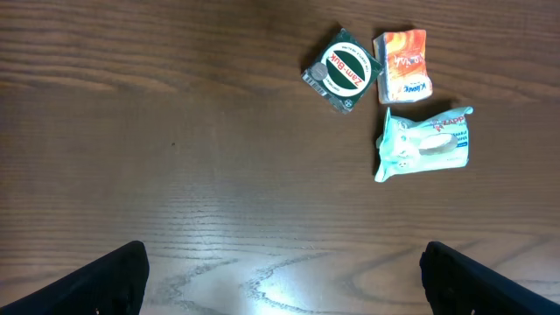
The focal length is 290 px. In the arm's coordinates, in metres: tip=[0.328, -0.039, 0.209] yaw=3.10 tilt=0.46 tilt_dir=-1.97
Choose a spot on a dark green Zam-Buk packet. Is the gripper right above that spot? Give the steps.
Dark green Zam-Buk packet: pixel (345, 70)
Where the gripper would land: (245, 183)
Error right in the picture ≈ 0.100 m
Error up in the picture ≈ 0.121 m
Picture right, in the arm's axes = (cos(yaw), sin(yaw)) = (cos(3.10), sin(3.10)) = (-0.999, 0.042)
Picture up, in the arm's axes = (-sin(yaw), cos(yaw)) = (-0.042, -0.999)
Move = error right × picture right + error up × picture up = 0.100 × (-0.999, 0.042) + 0.121 × (-0.042, -0.999) = (-0.105, -0.117) m
Target = tip + move = (0.328, -0.039) + (-0.105, -0.117) = (0.223, -0.156) m
Distance to move = √((-0.105)² + (-0.117)²) = 0.157 m
Lined up (within 0.02 m)? 0.157 ≥ 0.02, so no
